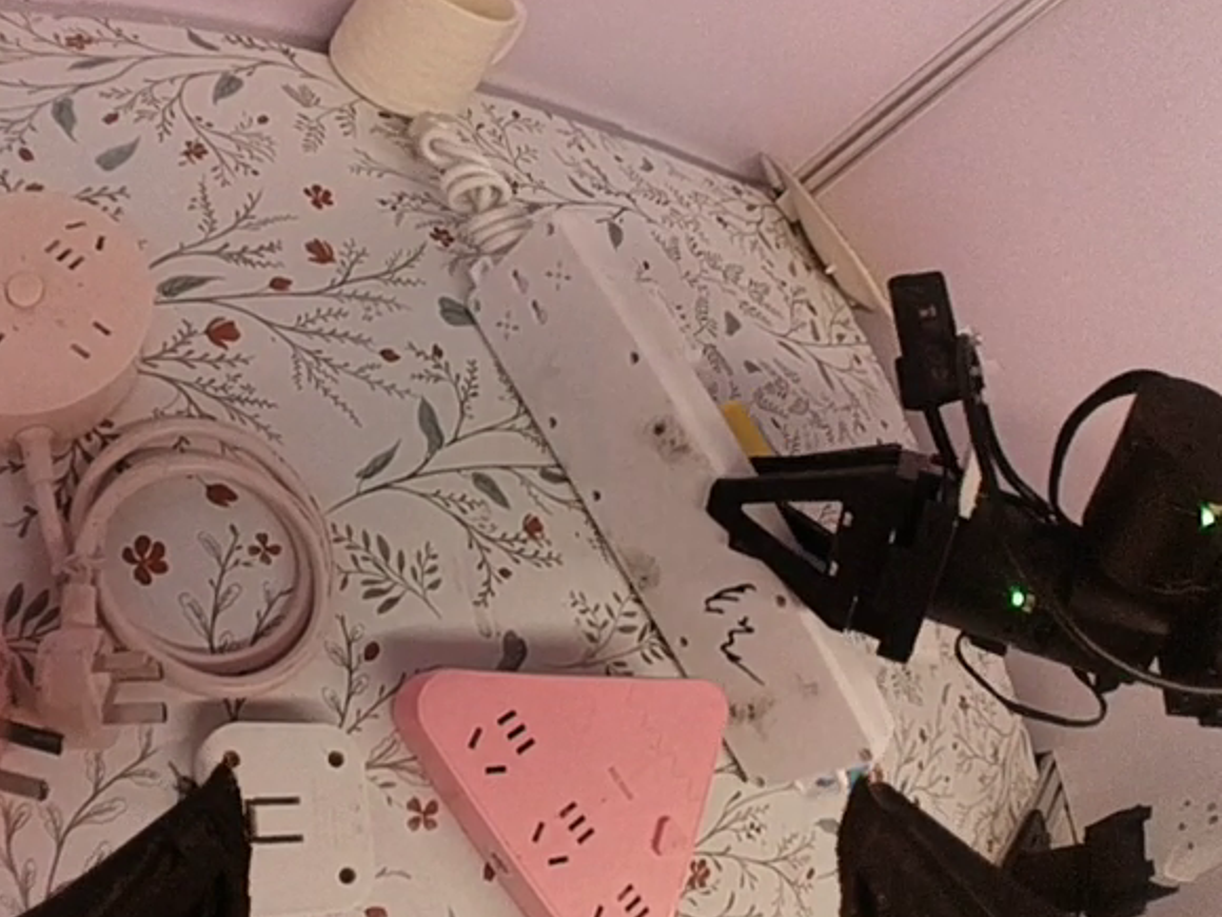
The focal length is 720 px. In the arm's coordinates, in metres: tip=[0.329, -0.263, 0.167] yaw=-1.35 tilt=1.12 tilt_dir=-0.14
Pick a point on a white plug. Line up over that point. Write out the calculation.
White plug: pixel (298, 770)
Where the gripper would land: (270, 835)
Gap right in the picture: about 0.007 m
Gap up in the picture: about 0.023 m
Picture right, in the arm's axes = (cos(yaw), sin(yaw)) = (cos(-1.35), sin(-1.35)) = (0.219, -0.976)
Picture up, in the arm's axes = (-sin(yaw), cos(yaw)) = (0.976, 0.219)
Move = gap right * picture right + gap up * picture up = 0.007 * (0.219, -0.976) + 0.023 * (0.976, 0.219) = (0.024, -0.002) m
New position = tip + move = (0.329, -0.263) + (0.024, -0.002) = (0.353, -0.265) m
Distance to move = sqrt(0.024^2 + (-0.002)^2) = 0.024 m
Already lined up (within 0.02 m)? 0.024 >= 0.02, so no
